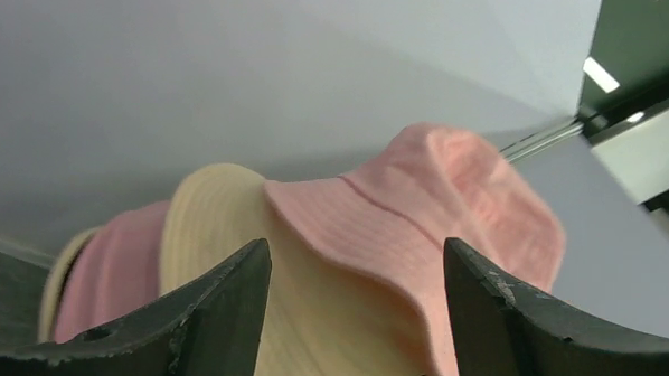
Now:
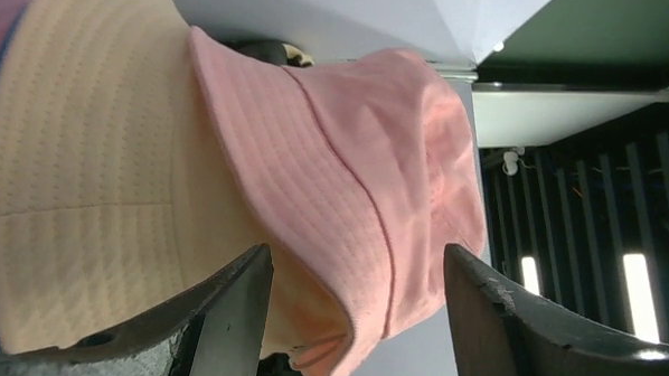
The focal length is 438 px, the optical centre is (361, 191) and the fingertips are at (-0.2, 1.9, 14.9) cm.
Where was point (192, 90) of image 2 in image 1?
[268, 208]
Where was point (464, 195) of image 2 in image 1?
[516, 199]
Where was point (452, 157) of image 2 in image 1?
[486, 175]
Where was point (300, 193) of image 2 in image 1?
[351, 234]
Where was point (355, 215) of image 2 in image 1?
[398, 233]
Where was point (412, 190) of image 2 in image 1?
[446, 205]
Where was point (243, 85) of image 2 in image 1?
[299, 193]
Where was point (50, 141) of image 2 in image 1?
[193, 268]
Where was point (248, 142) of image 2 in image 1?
[308, 220]
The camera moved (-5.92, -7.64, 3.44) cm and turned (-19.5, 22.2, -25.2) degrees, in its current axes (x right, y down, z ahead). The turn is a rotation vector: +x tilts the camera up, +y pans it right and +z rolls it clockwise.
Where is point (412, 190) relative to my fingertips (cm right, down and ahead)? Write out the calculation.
Same point in image 1: (446, 205)
Lens distortion: small
With the camera's turn undone = (446, 205) rotated by (19.5, -22.2, 25.2) degrees = (298, 53)
Disparity in y = 53 - 190 = -137 px
Pixels from centre = 53 - 191 = -138 px
Depth = (focal length × move down - pixels from centre × move ahead) / disparity = (438 × (-7.64) - (-138) × 3.44) / (-137) = (-3346.32 - (-474.72)) / (-137) = -2871.6 / (-137) = 21.0 cm
Right of the camera = (x - centre x) × depth / focal length = (412 - 361) × 21.0 / 438 = 2.4 cm
Down from the camera = (y - centre y) × depth / focal length = (190 - 191) × 21.0 / 438 = 0.0 cm
From the fingertips = (right, down, depth) - fingertips = (2.4, 0.0, 21.0) - (-0.2, 1.9, 14.9) = (2.6, -1.9, 6.1) cm
Between the fingers? no
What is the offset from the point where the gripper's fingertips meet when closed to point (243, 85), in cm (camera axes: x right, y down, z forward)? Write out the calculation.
Same point in image 1: (299, 193)
Lens distortion: small
With the camera's turn undone = (299, 193) rotated by (19.5, -22.2, 25.2) degrees = (142, -47)
Disparity in y = -47 - 85 = -132 px
Pixels from centre = -47 - 191 = -238 px
Depth = (focal length × move down - pixels from centre × move ahead) / disparity = (438 × (-7.64) - (-238) × 3.44) / (-132) = (-3346.32 - (-818.72)) / (-132) = -2527.6 / (-132) = 19.1 cm
Right of the camera = (x - centre x) × depth / focal length = (243 - 361) × 19.1 / 438 = -5.1 cm
Down from the camera = (y - centre y) × depth / focal length = (85 - 191) × 19.1 / 438 = -4.6 cm
From the fingertips = (right, down, depth) - fingertips = (-5.1, -4.6, 19.1) - (-0.2, 1.9, 14.9) = (-4.9, -6.5, 4.2) cm
Between the fingers? no
